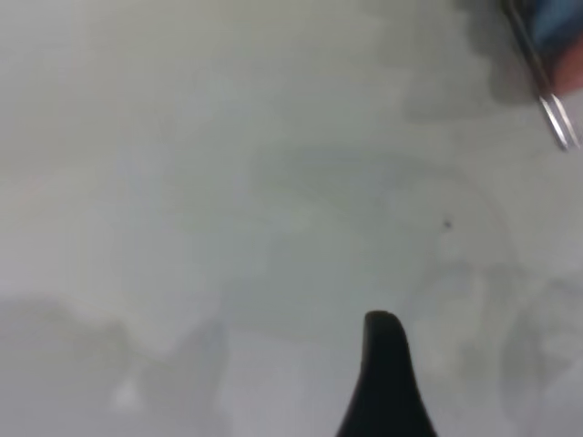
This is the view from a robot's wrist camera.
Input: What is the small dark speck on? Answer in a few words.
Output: On the pale grey surface
Input: From this vantage point, how far off is the point at (547, 100) in mm?
Output: 444
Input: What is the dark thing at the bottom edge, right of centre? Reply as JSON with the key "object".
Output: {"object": "black gripper finger"}
Input: Can you see whether the surface at (340, 285) or the surface at (432, 23) is farther from the camera?
Output: surface at (432, 23)
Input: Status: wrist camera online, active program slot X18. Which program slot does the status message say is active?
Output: The active program slot is X18.
Input: Find the depth of the surface at (465, 391). In mm, please.
Output: 351
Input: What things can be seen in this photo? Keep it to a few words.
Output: Pale grey surface, black finger-like part, metal-tipped object, small dark speck
